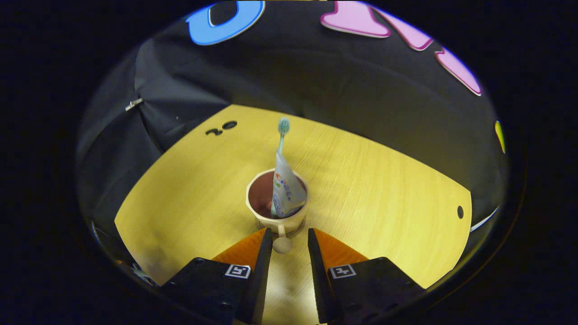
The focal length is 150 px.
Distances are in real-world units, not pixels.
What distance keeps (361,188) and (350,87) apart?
0.824 ft

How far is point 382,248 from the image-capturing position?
0.648 feet

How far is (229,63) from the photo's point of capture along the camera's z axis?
0.292 m

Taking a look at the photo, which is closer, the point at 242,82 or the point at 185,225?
the point at 185,225

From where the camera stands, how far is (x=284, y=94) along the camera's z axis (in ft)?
1.199

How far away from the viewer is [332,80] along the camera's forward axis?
9.99 inches

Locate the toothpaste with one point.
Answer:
[286,192]

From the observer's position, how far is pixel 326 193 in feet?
0.933

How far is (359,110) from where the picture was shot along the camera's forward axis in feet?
0.980

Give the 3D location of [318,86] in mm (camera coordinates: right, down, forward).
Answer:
(67, -212, 289)

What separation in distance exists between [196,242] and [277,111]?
19.16 inches

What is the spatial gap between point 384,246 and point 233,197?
0.333 meters

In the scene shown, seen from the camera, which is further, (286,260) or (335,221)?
(335,221)

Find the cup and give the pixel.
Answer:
(266, 198)

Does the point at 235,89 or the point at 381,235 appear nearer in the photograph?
the point at 381,235

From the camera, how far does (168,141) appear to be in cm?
60.0

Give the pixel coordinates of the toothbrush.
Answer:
(282, 131)

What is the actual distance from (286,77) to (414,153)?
16.64 inches

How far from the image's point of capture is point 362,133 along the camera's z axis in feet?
1.210

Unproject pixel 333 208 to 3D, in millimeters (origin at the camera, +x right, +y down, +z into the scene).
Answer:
(84, 94, 262)
